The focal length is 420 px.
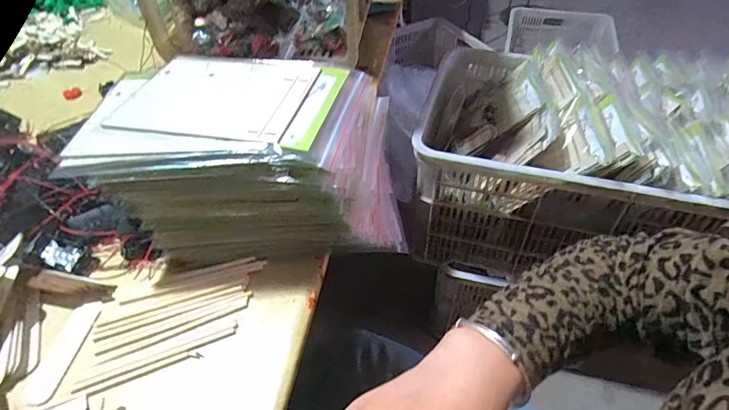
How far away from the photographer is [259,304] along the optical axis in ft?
1.421

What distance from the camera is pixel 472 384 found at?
0.872 feet

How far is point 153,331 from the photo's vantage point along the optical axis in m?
0.417

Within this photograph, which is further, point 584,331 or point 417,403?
point 584,331

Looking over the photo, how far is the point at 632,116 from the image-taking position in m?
0.714

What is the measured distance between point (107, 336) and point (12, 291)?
4.72 inches

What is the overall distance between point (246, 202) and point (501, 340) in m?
0.259

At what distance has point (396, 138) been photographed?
1491mm

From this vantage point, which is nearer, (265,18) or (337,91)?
(337,91)

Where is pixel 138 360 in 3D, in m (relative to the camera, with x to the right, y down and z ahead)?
(-0.213, 0.147, 0.398)

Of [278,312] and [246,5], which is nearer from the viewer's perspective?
[278,312]

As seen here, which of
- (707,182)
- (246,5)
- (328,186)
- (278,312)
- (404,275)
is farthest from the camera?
(404,275)

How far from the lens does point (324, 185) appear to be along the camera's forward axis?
0.381 metres

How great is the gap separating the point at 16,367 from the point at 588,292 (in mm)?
515

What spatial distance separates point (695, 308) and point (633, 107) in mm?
564

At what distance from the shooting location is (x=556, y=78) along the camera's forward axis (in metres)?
0.817

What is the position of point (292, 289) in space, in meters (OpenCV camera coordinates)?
(-0.076, 0.089, 0.447)

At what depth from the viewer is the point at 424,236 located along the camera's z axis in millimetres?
910

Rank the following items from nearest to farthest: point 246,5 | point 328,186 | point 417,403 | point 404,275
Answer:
point 417,403
point 328,186
point 246,5
point 404,275

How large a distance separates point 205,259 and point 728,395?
443mm

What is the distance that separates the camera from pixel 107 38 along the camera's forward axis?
0.892 m

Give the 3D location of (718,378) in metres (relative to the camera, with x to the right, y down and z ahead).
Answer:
(0.211, 0.104, 0.252)

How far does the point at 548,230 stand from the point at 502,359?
55.6 cm
